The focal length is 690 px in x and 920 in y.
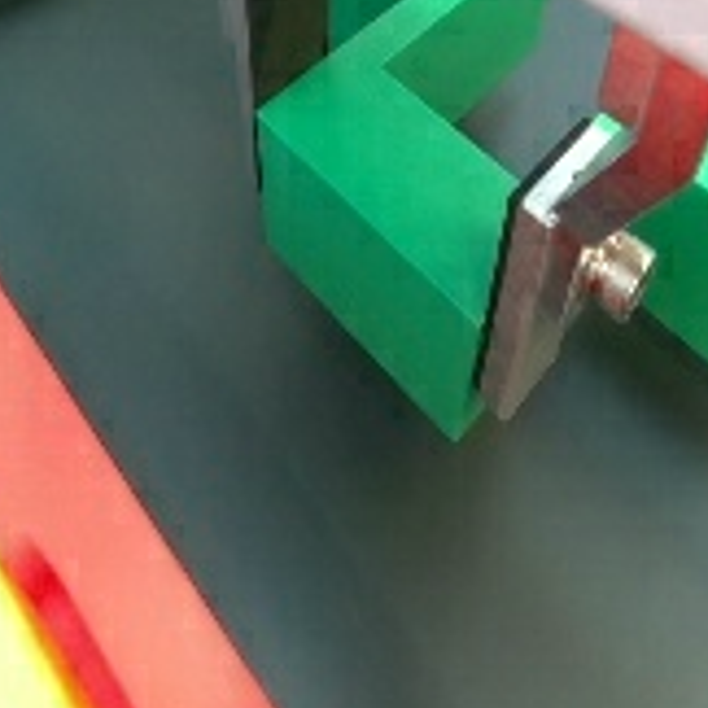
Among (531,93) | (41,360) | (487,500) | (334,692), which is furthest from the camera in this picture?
(531,93)

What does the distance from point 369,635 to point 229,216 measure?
0.10 m

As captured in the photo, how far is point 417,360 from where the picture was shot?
153 mm

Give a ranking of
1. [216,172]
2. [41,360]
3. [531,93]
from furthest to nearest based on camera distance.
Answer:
[531,93], [216,172], [41,360]

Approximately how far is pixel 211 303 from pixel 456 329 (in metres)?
0.07

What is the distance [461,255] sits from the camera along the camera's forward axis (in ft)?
0.47

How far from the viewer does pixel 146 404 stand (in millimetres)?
169

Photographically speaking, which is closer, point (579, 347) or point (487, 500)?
point (487, 500)

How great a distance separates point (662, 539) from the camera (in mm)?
157

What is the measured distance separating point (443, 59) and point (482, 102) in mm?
38

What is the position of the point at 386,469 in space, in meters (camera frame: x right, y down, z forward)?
(0.008, 0.021, 0.163)

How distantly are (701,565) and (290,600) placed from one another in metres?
0.09

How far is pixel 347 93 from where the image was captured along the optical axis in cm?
16.7

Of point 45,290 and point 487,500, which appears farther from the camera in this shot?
point 45,290

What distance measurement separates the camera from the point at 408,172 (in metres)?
0.15

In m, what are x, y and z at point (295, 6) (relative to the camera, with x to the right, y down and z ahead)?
(-0.014, -0.060, 0.160)

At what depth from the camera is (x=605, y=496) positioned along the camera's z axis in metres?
0.16

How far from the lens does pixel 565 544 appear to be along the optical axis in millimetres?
156

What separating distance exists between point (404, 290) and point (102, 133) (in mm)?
119

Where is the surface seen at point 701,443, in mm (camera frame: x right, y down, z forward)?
(87, 17, 170)

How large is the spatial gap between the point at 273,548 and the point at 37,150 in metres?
0.12

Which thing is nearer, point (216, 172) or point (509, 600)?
point (509, 600)

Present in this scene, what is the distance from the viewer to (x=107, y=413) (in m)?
0.17
